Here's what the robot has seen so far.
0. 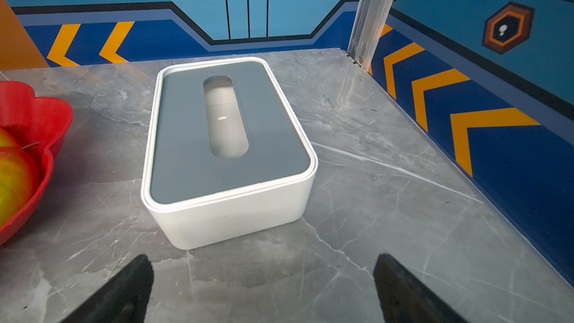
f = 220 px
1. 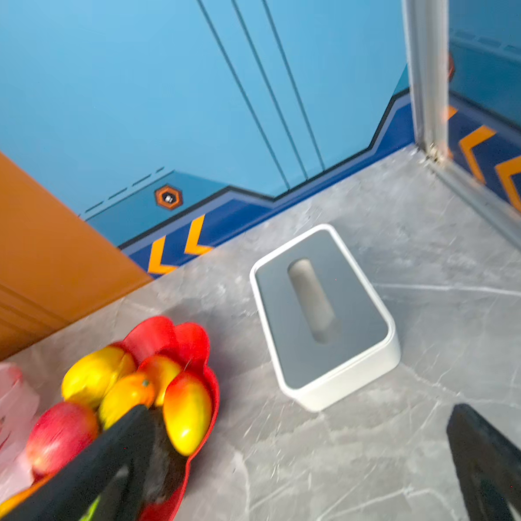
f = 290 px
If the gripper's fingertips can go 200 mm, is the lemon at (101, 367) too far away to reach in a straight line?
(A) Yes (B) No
(A)
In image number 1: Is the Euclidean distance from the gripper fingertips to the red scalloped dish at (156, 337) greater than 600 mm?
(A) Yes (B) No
(B)
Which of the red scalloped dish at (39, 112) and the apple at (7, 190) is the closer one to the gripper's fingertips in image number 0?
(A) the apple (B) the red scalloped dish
(A)
